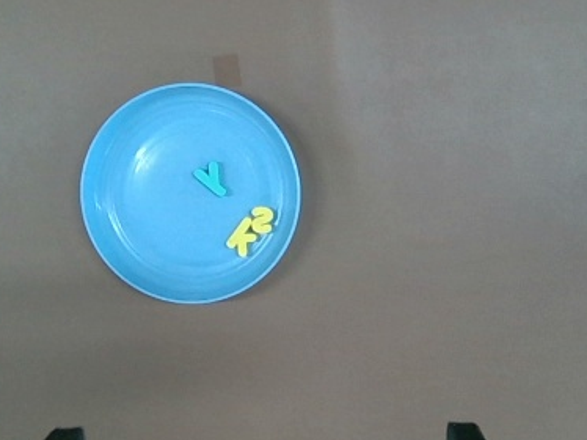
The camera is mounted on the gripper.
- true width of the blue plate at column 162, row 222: 20 centimeters
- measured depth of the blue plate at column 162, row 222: 57 centimeters
